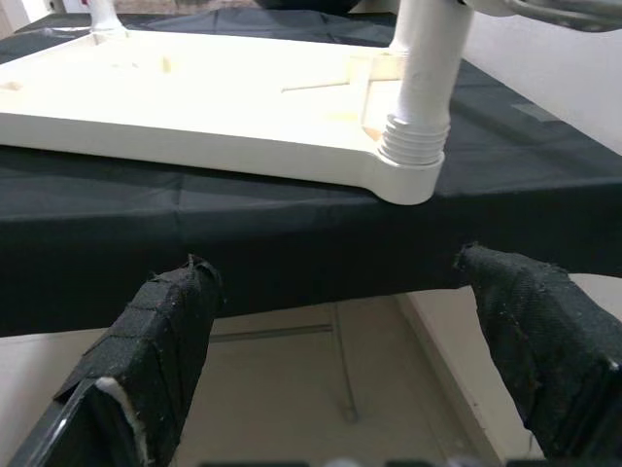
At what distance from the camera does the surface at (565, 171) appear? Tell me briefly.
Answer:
That's 356 mm.
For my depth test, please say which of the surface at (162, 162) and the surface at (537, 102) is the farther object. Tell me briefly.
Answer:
The surface at (537, 102) lies farther out.
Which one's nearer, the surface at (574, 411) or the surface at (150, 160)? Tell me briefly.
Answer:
Closer: the surface at (574, 411)
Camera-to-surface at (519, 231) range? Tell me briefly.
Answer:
The surface at (519, 231) sits about 341 mm away.
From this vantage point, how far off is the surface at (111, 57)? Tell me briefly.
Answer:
Its depth is about 510 mm.
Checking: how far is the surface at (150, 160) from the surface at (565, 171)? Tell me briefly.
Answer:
~369 mm
